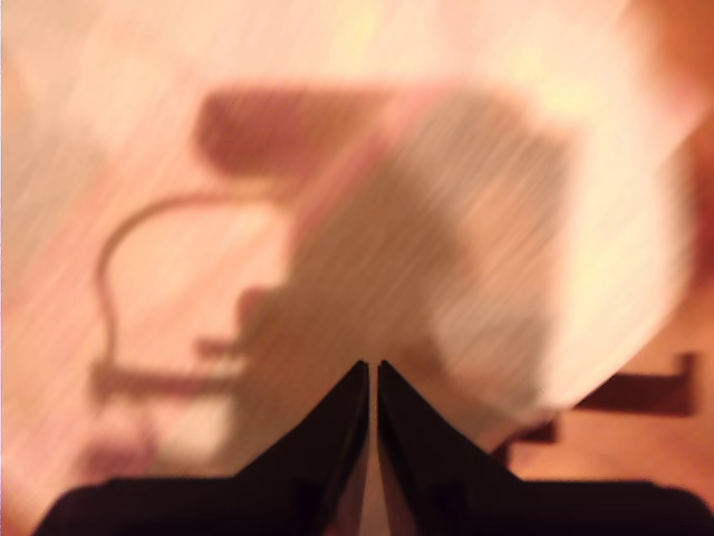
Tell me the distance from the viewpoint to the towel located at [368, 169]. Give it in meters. 0.16 m
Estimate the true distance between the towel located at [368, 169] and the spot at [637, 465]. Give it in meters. 0.12 m
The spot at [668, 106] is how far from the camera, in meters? 0.14 m
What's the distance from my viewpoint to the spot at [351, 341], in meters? 0.16 m
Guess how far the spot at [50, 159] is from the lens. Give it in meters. 0.18 m
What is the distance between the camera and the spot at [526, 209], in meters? 0.15 m
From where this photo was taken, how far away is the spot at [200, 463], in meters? 0.17 m
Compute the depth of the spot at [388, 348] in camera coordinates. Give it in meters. 0.16 m
